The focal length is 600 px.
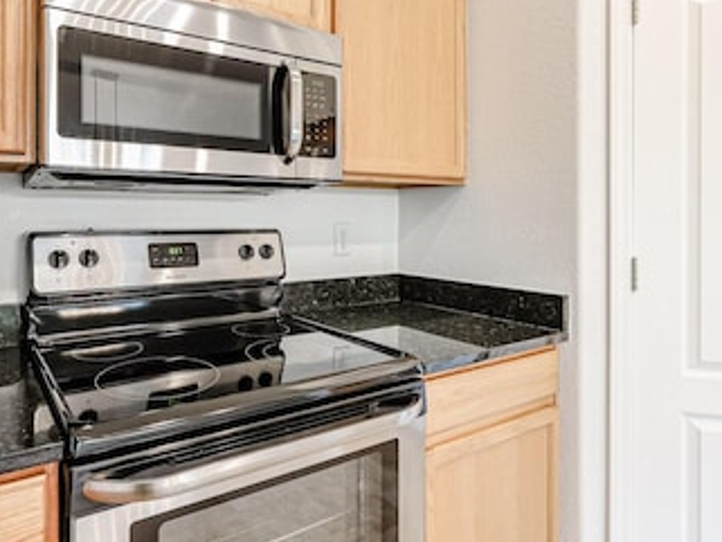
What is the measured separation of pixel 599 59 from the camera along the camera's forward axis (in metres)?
1.93

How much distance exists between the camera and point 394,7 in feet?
6.34

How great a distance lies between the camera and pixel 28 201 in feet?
4.86

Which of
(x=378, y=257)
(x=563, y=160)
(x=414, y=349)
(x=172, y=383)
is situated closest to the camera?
(x=172, y=383)

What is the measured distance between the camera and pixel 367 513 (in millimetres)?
1494

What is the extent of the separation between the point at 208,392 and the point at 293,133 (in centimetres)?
73

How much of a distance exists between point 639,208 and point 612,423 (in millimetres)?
652

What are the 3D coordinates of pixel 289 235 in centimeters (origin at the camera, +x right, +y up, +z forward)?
(-27, 13, 213)

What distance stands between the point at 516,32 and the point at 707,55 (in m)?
0.54

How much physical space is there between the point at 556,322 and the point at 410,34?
41.0 inches

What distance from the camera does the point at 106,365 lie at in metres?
1.35

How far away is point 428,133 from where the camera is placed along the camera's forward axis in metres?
2.08

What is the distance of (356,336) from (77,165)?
926 mm

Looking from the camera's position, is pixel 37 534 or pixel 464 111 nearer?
pixel 37 534

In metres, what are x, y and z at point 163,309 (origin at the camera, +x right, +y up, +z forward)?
(-0.59, -0.11, 1.69)

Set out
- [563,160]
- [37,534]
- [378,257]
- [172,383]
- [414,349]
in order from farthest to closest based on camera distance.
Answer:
[378,257]
[563,160]
[414,349]
[172,383]
[37,534]

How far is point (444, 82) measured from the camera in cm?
213

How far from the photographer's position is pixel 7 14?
1121 mm

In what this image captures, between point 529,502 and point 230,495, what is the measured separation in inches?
44.5

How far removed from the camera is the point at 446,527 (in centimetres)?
173

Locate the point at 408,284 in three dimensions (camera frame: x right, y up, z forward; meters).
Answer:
(0.17, -0.04, 2.47)

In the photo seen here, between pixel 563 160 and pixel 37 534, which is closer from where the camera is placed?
pixel 37 534
